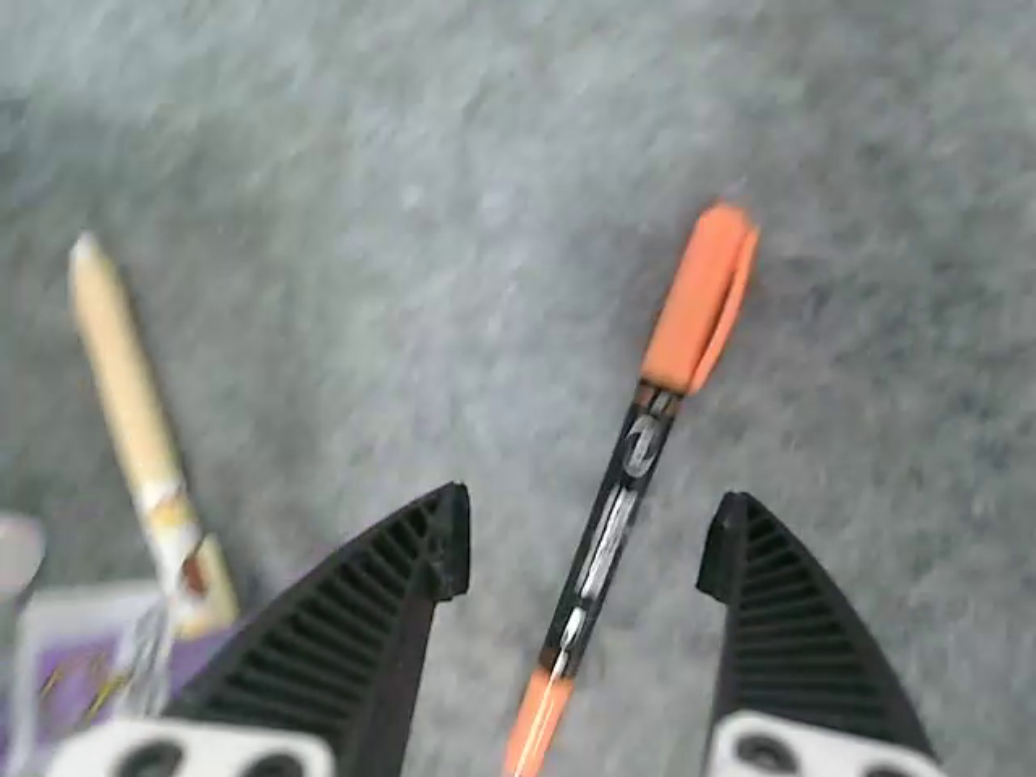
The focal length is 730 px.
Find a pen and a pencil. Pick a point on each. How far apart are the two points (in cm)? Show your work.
Pen: at (638, 470), depth ≈ 18.1 cm
Pencil: at (138, 420), depth ≈ 19.8 cm
Gap across the image ≈ 13.3 cm
Depth gap = 19.8 - 18.1 = 1.7 cm
Distance = sqrt(gap across the image^2 + depth gap^2) = sqrt(13.3^2 + 1.7^2) = 13.4 cm
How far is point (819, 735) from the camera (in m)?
0.075
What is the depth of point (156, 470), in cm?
19.7
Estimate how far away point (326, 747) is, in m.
0.076
